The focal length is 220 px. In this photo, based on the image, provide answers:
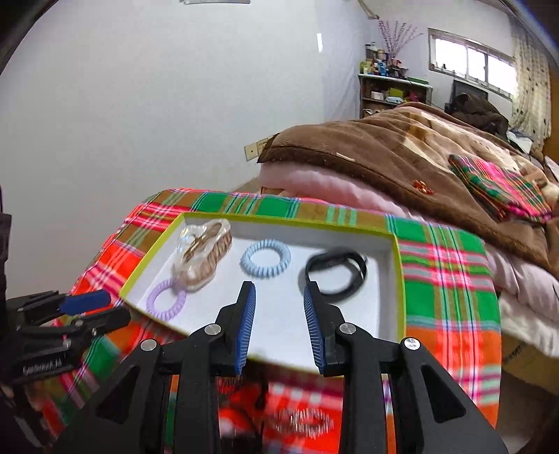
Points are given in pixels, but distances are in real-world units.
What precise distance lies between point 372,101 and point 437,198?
79.88 inches

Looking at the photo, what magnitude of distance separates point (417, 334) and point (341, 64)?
2021mm

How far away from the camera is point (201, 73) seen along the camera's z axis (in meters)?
0.730

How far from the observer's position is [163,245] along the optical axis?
0.255 meters

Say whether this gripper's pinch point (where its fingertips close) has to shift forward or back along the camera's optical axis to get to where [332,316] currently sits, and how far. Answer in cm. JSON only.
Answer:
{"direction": "back", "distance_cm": 3.9}

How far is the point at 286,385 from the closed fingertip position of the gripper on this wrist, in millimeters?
89

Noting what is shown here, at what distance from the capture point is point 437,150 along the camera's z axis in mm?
523

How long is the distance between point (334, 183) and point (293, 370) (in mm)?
332

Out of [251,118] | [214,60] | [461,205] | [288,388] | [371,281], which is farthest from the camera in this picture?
[251,118]

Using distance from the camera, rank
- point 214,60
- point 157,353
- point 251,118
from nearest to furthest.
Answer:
point 157,353
point 214,60
point 251,118

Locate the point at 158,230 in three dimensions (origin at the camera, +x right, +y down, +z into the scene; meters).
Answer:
(-0.195, -0.007, 0.312)

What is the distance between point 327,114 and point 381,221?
1606 millimetres

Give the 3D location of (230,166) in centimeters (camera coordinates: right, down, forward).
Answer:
(-25.9, -37.4, 111.4)

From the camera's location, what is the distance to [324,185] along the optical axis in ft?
1.320

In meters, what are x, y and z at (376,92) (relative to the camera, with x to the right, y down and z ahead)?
(0.999, -1.442, 1.661)

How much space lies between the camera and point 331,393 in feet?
0.440

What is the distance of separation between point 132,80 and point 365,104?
6.934 ft

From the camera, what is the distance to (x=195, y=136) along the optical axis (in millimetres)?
883

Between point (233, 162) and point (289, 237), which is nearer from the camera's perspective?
point (289, 237)

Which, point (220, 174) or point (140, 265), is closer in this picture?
point (140, 265)

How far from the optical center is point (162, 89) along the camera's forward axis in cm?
64.9

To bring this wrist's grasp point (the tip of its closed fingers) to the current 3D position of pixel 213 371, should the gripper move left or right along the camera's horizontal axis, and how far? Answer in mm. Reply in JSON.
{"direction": "left", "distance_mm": 24}

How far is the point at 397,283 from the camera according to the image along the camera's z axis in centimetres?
17.4

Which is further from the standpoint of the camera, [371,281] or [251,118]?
[251,118]

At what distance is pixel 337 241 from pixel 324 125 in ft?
1.299

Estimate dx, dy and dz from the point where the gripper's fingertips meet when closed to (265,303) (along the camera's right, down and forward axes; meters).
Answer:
(-0.014, 0.031, 0.075)

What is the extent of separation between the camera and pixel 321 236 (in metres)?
0.242
